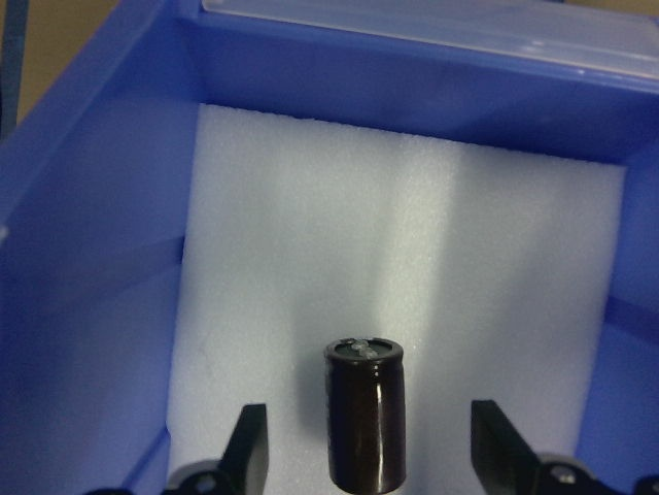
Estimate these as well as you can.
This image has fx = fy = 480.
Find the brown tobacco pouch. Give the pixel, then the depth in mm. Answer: brown tobacco pouch not found
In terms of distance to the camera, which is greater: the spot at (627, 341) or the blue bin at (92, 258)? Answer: spot at (627, 341)
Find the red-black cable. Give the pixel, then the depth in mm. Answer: no red-black cable in this image
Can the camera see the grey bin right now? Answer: no
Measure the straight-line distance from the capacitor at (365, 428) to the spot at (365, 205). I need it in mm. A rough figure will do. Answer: 91
